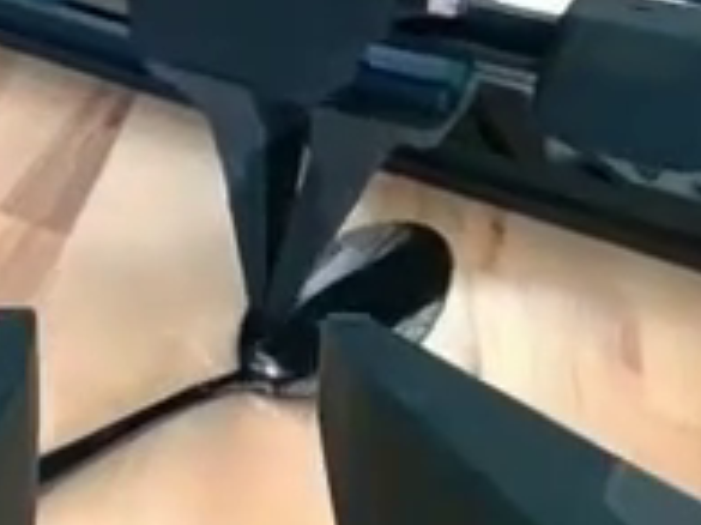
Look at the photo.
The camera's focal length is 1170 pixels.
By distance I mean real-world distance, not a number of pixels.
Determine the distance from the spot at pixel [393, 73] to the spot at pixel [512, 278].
0.133 metres
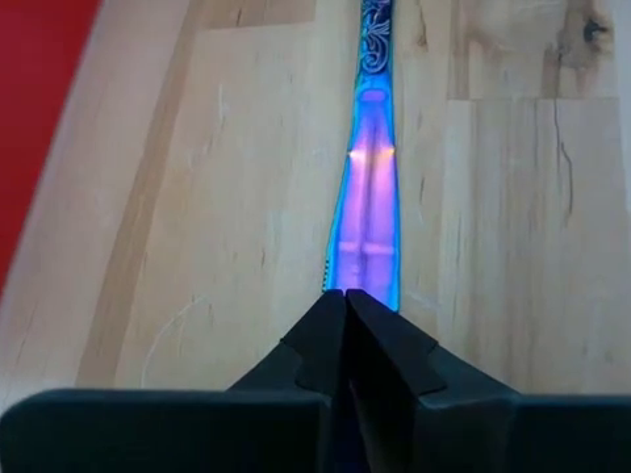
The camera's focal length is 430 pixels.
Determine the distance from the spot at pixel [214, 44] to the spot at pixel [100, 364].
0.109 metres
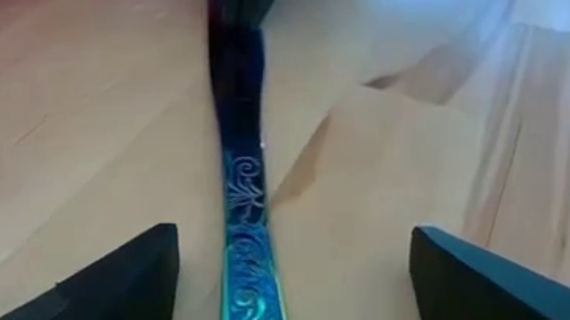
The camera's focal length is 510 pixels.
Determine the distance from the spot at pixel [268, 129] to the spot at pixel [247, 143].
0.012 metres
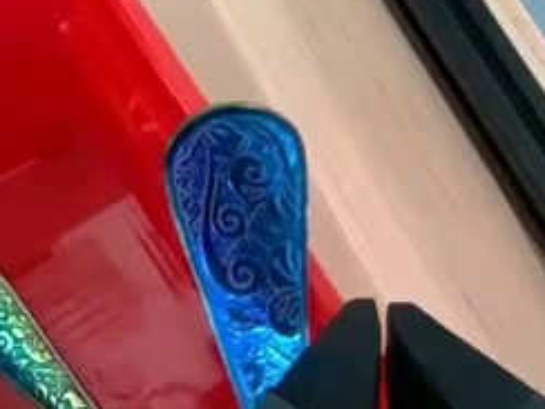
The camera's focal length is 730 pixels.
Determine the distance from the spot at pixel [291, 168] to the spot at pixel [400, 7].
0.166 metres
